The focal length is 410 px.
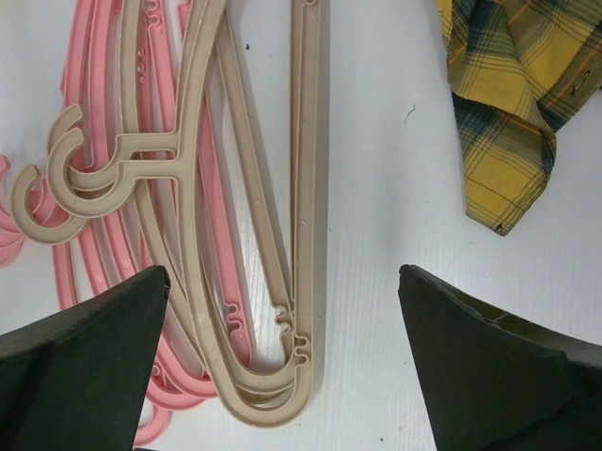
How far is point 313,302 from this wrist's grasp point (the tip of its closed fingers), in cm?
19.1

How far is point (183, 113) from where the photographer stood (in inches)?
13.21

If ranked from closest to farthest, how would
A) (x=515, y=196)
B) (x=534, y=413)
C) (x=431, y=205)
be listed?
1. (x=534, y=413)
2. (x=515, y=196)
3. (x=431, y=205)

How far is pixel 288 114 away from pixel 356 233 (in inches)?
4.54

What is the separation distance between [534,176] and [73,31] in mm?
412

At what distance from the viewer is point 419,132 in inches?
12.78

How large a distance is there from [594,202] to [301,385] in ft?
0.856

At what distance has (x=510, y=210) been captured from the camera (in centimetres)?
30.3

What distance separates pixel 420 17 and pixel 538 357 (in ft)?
1.050

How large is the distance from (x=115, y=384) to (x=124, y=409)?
0.012 m

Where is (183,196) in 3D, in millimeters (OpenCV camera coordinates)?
(-97, -24, 332)

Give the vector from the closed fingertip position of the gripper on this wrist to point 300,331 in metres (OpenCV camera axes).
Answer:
(0.007, 0.070, 0.186)

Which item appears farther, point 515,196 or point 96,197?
point 96,197

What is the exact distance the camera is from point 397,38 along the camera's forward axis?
32.7 cm

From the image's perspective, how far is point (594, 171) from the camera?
303 millimetres

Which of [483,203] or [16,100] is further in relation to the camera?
[16,100]

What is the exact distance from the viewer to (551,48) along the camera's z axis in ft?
0.985

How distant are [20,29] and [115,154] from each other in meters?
0.189

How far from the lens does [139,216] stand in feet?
1.129

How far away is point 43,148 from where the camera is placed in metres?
0.387

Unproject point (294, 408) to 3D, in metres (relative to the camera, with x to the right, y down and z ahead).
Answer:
(-0.005, 0.148, 0.328)

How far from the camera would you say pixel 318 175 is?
0.335 metres

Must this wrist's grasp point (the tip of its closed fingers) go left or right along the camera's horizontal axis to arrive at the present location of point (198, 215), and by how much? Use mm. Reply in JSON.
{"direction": "left", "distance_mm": 78}

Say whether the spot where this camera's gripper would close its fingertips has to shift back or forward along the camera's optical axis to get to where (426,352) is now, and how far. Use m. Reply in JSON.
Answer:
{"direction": "back", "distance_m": 0.025}

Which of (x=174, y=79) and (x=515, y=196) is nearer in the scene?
(x=515, y=196)

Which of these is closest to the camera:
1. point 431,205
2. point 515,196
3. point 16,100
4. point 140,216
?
point 515,196

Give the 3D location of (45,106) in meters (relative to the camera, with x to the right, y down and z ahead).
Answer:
(-0.250, -0.117, 0.387)
